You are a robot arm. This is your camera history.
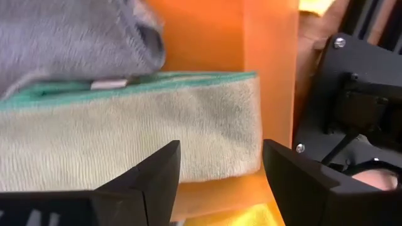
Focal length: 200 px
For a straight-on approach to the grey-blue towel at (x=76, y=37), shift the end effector 9.2 cm to the left and 5.6 cm up.
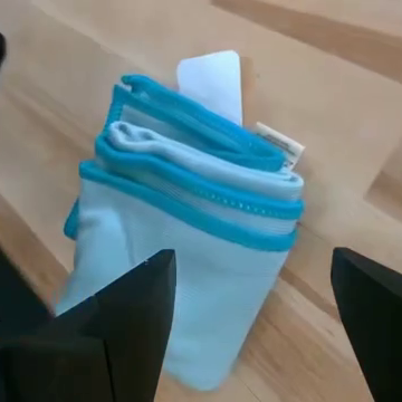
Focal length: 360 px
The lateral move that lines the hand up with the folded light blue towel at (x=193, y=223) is 2.3 cm to the left.
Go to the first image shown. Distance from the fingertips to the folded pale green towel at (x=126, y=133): 7.5 cm.
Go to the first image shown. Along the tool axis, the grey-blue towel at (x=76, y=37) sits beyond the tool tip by 4.2 cm.
